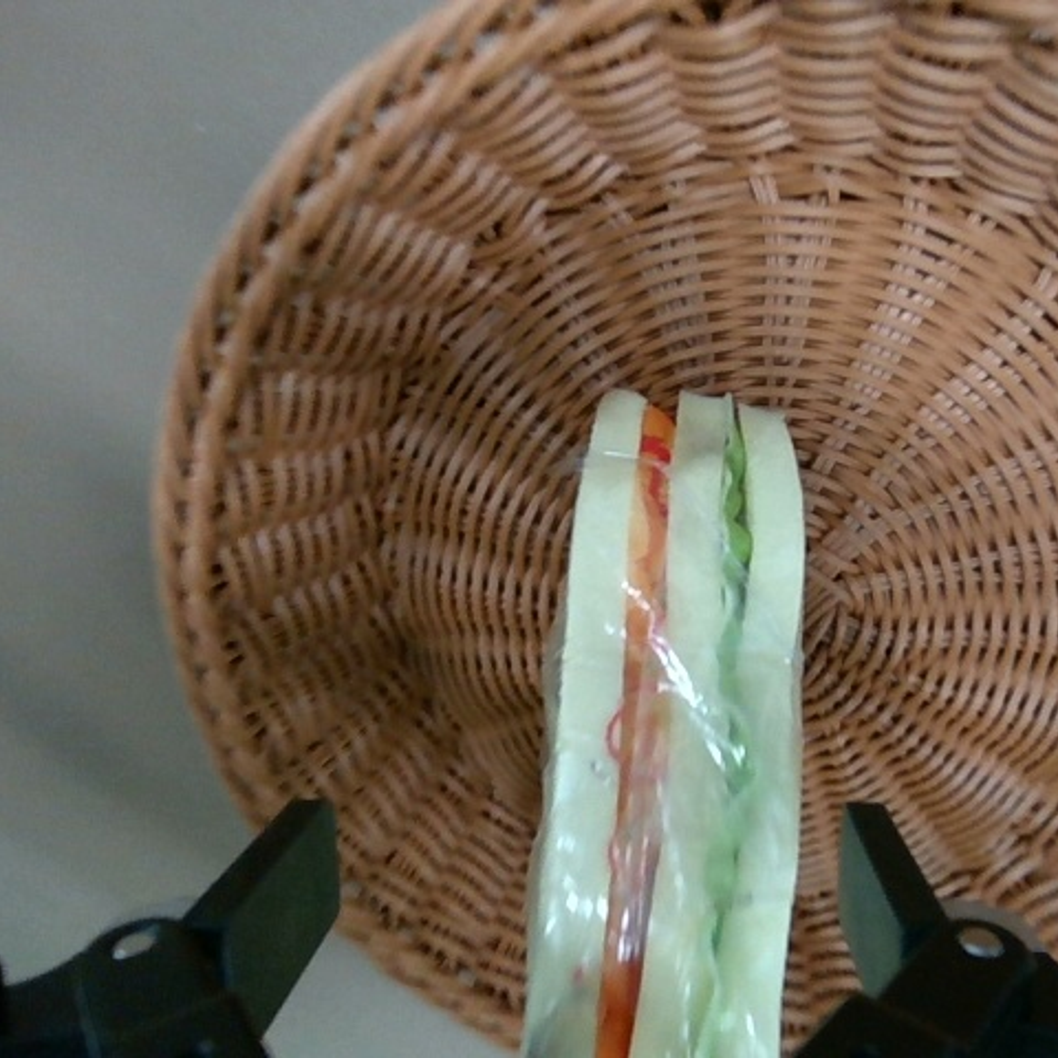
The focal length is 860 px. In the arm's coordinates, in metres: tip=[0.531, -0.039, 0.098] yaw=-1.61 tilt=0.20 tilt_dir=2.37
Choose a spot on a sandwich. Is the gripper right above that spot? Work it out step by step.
Sandwich: at (675, 728)
Where the gripper would land: (595, 814)
Error right in the picture ≈ 0.015 m
Error up in the picture ≈ 0.015 m
Picture right, in the arm's axes = (cos(yaw), sin(yaw)) = (cos(-1.61), sin(-1.61)) = (-0.039, -0.999)
Picture up, in the arm's axes = (-sin(yaw), cos(yaw)) = (0.999, -0.039)
Move = error right · picture right + error up · picture up = 0.015 · (-0.039, -0.999) + 0.015 · (0.999, -0.039) = (0.014, -0.016) m
New position = tip + move = (0.531, -0.039) + (0.014, -0.016) = (0.545, -0.055) m
Distance to move = √(0.014² + (-0.016)²) = 0.021 m
Lined up (within 0.02 m)? 0.021 ≥ 0.02, so no
